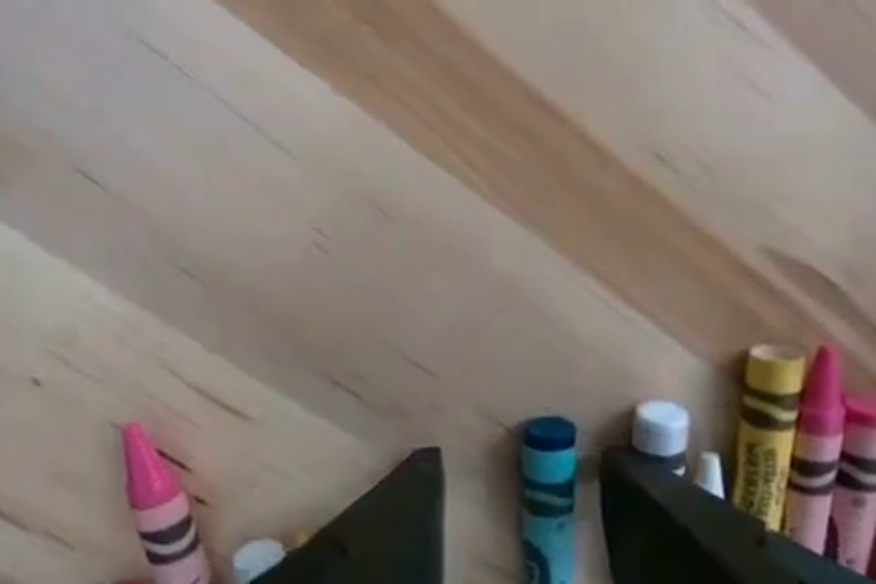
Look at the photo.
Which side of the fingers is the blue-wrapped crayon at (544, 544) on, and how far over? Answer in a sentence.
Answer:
Taken left-right from the claw, the blue-wrapped crayon at (544, 544) is located 0.2 cm to the right.
